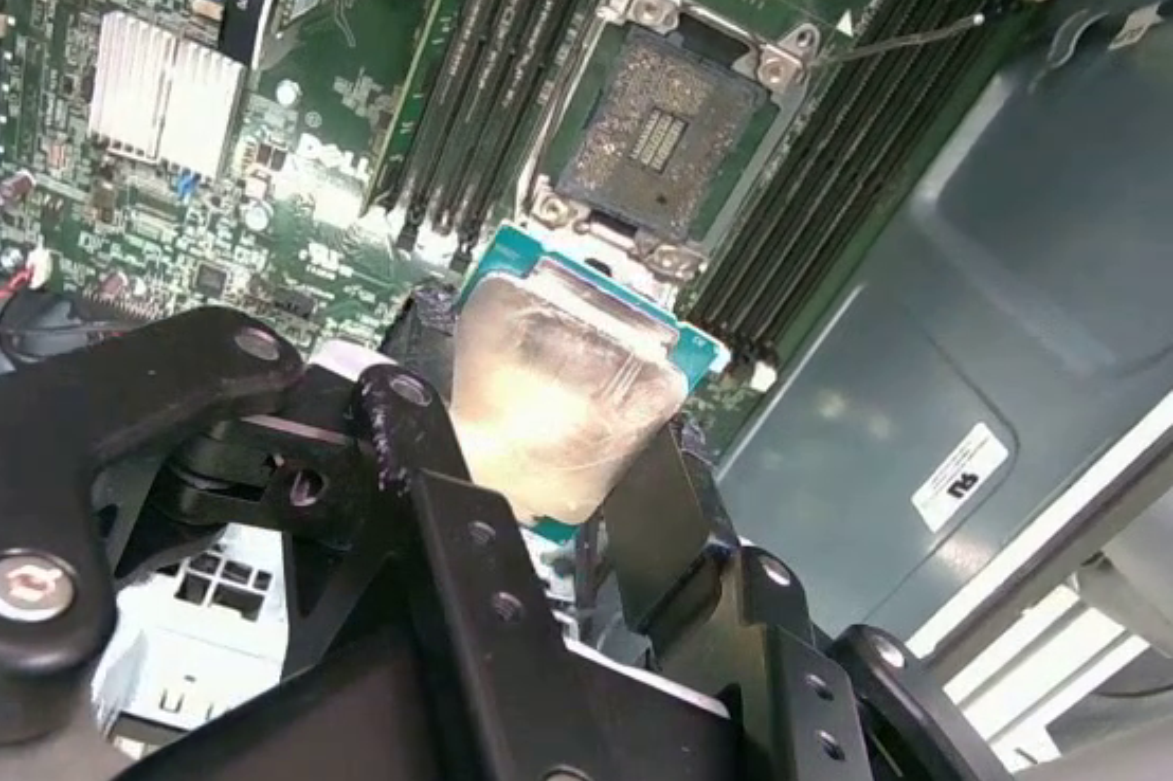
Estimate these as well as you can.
(1) To swap the finned heatsink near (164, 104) and the chip near (676, 111), which way should someone at the camera slide the finned heatsink, right or left?
Solution: right
(2) To slide the finned heatsink toward the chip near (676, 111), which way do I push it, right or left, from the camera's view?
Solution: right
